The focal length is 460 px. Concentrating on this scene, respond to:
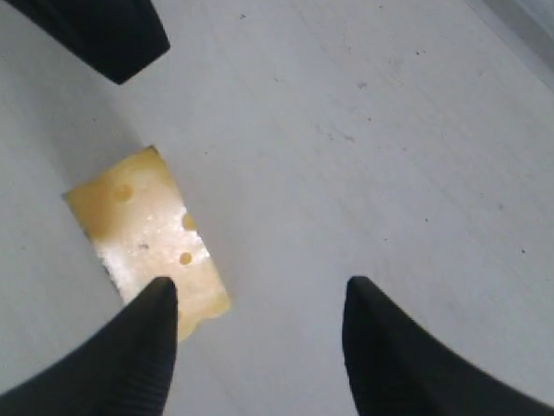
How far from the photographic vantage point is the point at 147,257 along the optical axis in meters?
0.160

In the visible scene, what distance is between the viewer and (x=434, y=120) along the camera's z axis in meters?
0.213

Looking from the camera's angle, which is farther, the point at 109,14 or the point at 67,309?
the point at 67,309

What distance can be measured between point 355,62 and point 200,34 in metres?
0.074

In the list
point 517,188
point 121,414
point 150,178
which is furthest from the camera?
point 517,188

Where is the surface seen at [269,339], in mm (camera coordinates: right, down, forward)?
(-3, 50, 179)

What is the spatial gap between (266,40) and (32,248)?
135 mm

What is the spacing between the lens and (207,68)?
0.678 ft

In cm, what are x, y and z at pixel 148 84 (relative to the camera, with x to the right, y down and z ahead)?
(-5.7, -5.5, 20.1)

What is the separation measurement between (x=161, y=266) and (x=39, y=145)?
0.260 feet

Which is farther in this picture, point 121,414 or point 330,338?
point 330,338

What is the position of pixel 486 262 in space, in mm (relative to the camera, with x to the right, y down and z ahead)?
(88, 23, 197)

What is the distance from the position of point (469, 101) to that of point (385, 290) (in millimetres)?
100

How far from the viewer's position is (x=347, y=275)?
18.9 cm

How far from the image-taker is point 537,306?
0.637 ft

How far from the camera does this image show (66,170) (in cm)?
18.8

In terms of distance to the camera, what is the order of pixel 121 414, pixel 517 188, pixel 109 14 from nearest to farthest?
1. pixel 121 414
2. pixel 109 14
3. pixel 517 188

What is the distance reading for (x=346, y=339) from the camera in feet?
0.379

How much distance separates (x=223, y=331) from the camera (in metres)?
0.178

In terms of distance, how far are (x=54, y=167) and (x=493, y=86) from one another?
7.95 inches

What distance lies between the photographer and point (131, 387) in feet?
0.244

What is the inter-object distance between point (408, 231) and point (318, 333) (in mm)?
57

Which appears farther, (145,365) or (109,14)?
(109,14)
